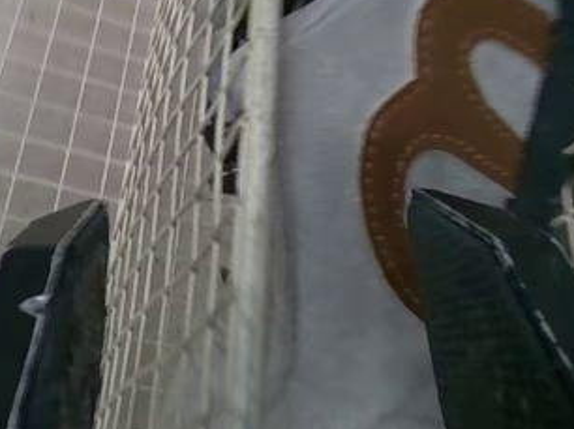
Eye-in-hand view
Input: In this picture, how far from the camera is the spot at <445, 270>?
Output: 9.3 centimeters
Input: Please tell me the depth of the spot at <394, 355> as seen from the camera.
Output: 10.5 centimeters
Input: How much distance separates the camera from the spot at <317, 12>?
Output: 11.0 centimeters
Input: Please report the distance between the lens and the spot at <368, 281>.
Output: 10.6 centimeters
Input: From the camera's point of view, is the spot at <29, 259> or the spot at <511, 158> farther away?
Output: the spot at <511, 158>
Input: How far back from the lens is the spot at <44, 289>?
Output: 7.0 centimeters
